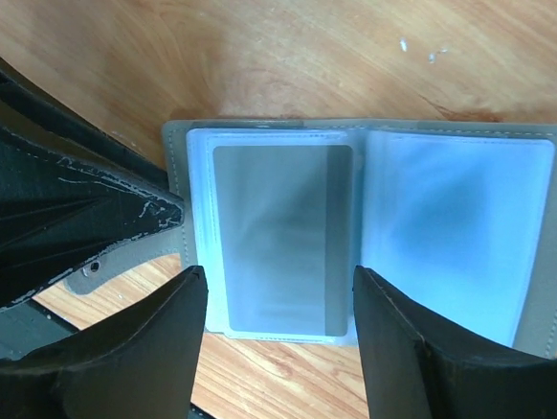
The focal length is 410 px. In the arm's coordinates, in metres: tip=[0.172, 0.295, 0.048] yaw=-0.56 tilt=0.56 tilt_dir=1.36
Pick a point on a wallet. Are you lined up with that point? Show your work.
Wallet: pixel (448, 203)
Where the gripper would land: (277, 253)
Error right in the picture ~ 0.063 m
Error up in the picture ~ 0.025 m
Picture right, in the arm's axes = (cos(yaw), sin(yaw)) = (cos(-0.56), sin(-0.56)) = (0.847, -0.531)
Picture up, in the arm's axes = (-sin(yaw), cos(yaw)) = (0.531, 0.847)
Move = error right * picture right + error up * picture up = 0.063 * (0.847, -0.531) + 0.025 * (0.531, 0.847) = (0.067, -0.012) m
New position = tip + move = (0.172, 0.295) + (0.067, -0.012) = (0.239, 0.283) m
Length of the move = sqrt(0.067**2 + (-0.012)**2) = 0.068 m
Lined up (within 0.02 m)? 0.068 >= 0.02, so no
